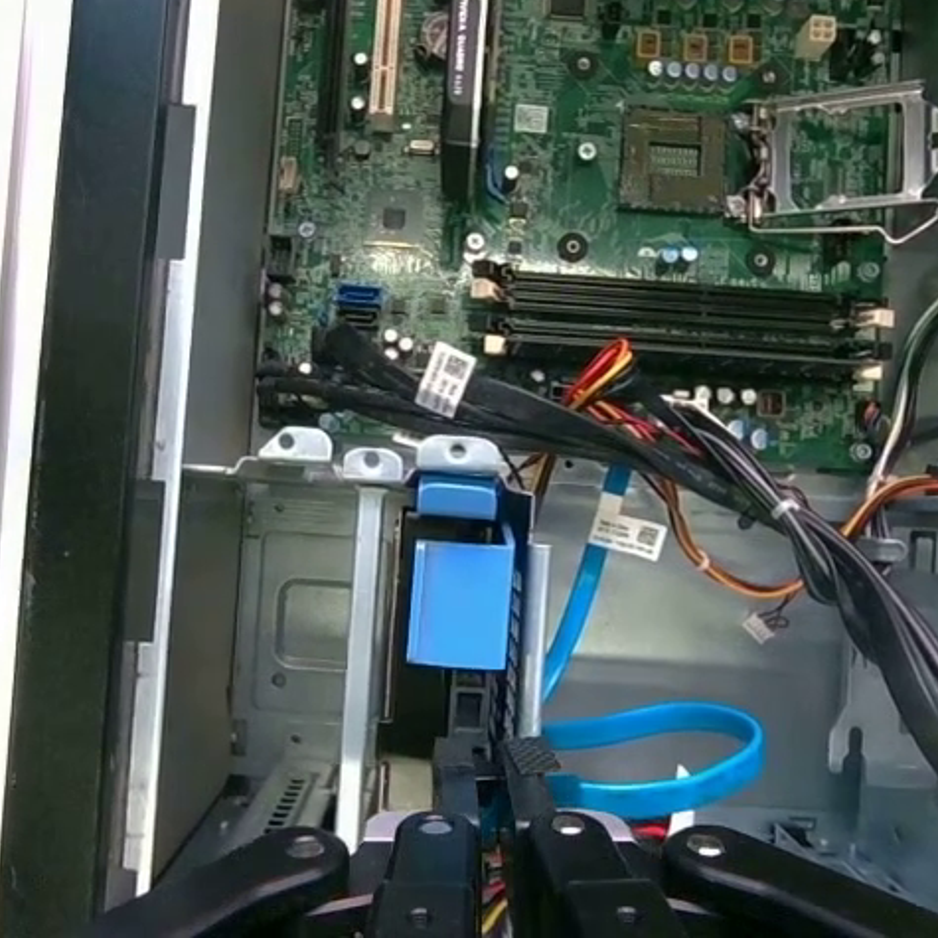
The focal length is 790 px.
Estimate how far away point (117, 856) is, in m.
0.152
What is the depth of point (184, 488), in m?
0.161
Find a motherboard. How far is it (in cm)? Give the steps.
Position in the image: (528, 176)
Edges: (271, 202), (882, 231)
Apparent span = √((882 - 271)² + (231 - 202)²) = 612 px
True span ≈ 23.4 cm
Depth = focal length · true span / apparent span = 790 · 23.4 / 612 = 30.2 cm
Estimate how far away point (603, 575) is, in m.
0.321
